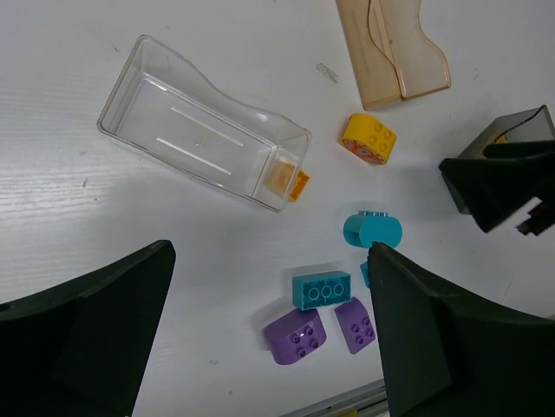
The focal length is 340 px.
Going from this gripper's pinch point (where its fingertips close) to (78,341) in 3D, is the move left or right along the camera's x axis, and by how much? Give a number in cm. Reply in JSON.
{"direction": "left", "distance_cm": 4.6}

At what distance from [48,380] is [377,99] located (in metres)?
0.386

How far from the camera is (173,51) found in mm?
317

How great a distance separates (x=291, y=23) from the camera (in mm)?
368

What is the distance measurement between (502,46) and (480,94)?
0.090 meters

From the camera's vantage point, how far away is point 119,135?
0.298 m

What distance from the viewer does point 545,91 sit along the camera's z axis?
56.3cm

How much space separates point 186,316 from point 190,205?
109mm

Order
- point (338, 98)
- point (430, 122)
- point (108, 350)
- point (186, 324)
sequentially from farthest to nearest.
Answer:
point (430, 122)
point (338, 98)
point (186, 324)
point (108, 350)

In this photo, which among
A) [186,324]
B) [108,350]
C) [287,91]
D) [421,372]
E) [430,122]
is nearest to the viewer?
[421,372]

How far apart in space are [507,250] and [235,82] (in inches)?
19.51

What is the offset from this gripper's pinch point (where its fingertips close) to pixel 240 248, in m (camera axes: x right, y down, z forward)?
(-0.032, 0.022, 0.205)

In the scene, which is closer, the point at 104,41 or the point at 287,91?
the point at 104,41

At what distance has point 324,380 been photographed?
0.405 metres

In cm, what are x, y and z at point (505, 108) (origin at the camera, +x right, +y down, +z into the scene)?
(35.3, -16.0, 52.2)

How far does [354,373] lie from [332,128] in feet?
0.988

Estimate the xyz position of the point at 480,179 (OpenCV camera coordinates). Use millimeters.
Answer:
(180, -28, 298)

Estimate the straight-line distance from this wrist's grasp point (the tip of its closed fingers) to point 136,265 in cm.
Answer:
5.3

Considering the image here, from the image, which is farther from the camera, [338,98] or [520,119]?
[520,119]

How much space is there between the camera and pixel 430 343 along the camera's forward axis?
74mm

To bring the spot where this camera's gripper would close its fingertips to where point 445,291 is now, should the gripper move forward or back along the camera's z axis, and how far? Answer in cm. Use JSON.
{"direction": "back", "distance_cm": 6.4}

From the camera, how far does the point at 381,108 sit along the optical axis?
1.390ft

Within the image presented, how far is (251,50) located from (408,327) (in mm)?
332

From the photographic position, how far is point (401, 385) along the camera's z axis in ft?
0.316

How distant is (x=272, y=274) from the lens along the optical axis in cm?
37.1

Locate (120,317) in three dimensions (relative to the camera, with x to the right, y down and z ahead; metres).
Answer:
(-0.050, 0.034, 0.108)
